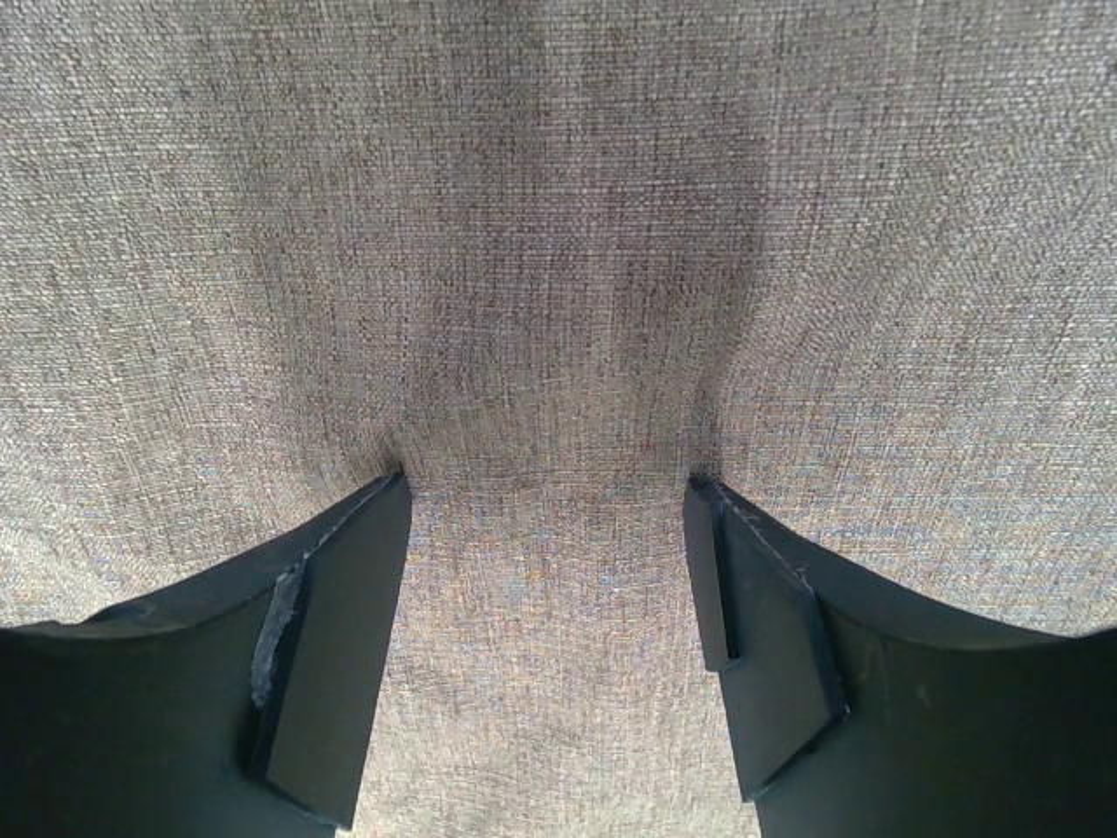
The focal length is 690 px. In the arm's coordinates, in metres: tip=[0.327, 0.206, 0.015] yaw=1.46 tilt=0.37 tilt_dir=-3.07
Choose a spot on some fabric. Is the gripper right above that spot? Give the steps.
Fabric: at (555, 257)
Spot straight below the gripper: (548, 496)
Error right in the picture ~ 0.001 m
Error up in the picture ~ 0.053 m
Picture right, in the arm's axes = (cos(yaw), sin(yaw)) = (cos(1.46), sin(1.46)) = (0.111, 0.994)
Picture up, in the arm's axes = (-sin(yaw), cos(yaw)) = (-0.994, 0.111)
Move = error right * picture right + error up * picture up = 0.001 * (0.111, 0.994) + 0.053 * (-0.994, 0.111) = (-0.053, 0.007) m
Goal = tip + move = (0.327, 0.206) + (-0.053, 0.007) = (0.274, 0.213) m
Distance to move = sqrt((-0.053)**2 + 0.007**2) = 0.053 m
Lined up (within 0.02 m)? 0.053 >= 0.02, so no
